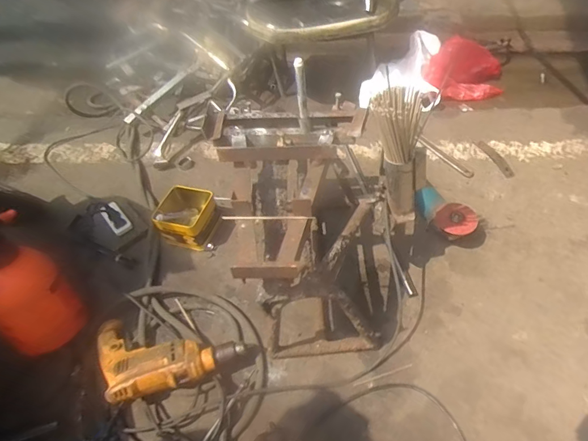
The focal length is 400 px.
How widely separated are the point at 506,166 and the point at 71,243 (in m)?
1.132

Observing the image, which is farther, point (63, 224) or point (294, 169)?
point (63, 224)

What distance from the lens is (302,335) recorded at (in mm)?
829

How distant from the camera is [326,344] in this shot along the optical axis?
0.775 meters

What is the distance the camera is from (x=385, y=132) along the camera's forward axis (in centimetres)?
59.4

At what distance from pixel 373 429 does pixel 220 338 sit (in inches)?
13.78

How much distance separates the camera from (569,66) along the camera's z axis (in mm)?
1349

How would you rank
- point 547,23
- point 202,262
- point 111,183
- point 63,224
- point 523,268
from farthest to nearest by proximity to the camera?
point 547,23
point 111,183
point 63,224
point 202,262
point 523,268

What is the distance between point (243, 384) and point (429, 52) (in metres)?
1.197

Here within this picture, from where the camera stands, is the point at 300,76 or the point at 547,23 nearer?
the point at 300,76

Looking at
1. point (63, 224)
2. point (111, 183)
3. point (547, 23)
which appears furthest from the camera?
point (547, 23)

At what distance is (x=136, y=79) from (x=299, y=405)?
1103mm

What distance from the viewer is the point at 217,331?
854 millimetres

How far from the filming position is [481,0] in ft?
4.873

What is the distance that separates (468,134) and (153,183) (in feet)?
2.984

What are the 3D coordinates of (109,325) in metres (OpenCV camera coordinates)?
(-0.372, 0.212, 0.847)

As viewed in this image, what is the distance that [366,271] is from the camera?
0.903m

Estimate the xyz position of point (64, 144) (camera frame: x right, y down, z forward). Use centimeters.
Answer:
(-69.5, -23.1, 128.9)

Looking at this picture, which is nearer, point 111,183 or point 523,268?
point 523,268

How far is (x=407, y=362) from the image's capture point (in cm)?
75.7

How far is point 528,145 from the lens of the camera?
106.9 cm

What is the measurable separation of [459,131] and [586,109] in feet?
1.361

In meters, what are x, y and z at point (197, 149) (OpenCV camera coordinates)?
(-0.281, -0.211, 1.212)
